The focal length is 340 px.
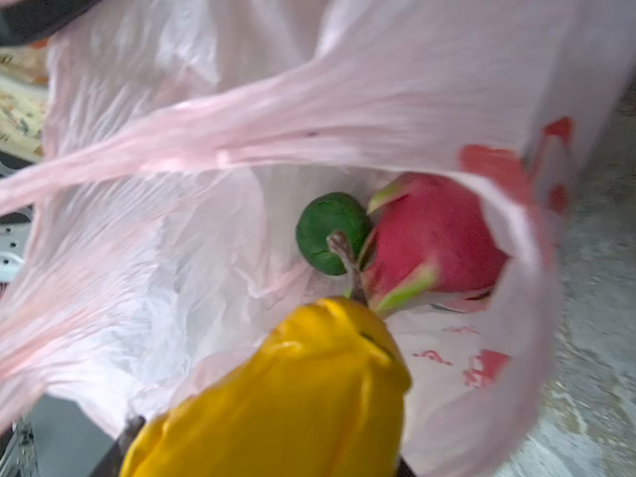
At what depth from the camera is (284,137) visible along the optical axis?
75 mm

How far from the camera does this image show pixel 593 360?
252 mm

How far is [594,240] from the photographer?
26.2cm

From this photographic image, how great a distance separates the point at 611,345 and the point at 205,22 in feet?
0.94

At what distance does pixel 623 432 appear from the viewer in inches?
9.48

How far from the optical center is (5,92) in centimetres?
28.0

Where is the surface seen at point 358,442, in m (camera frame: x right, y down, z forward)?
(0.007, 0.035, 0.064)

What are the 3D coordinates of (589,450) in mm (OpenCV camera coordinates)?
(161, 121, 245)

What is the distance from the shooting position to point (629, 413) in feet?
0.79

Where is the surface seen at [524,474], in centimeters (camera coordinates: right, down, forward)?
(13.1, 14.6, 25.5)

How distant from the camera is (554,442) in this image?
252 millimetres

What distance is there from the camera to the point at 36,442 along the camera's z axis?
1.869 ft

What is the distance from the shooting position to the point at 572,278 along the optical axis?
0.26 meters
